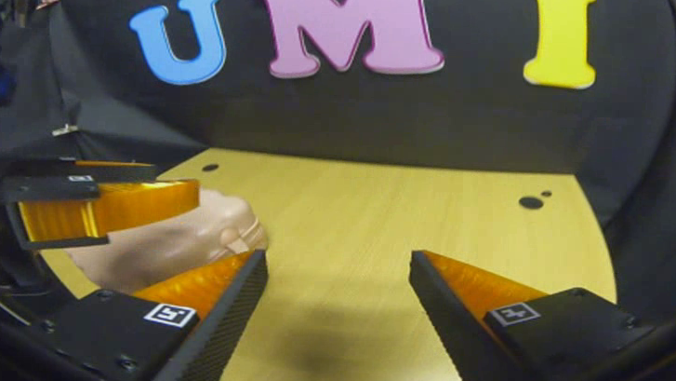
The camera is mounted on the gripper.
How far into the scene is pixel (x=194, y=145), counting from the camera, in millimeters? ~883 mm
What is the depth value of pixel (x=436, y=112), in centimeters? ~56.5 cm
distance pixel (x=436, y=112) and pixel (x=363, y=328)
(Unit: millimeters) ~499 mm
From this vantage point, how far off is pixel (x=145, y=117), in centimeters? ~79.1 cm
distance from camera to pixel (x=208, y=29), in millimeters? ~557 mm
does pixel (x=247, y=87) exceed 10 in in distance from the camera yes
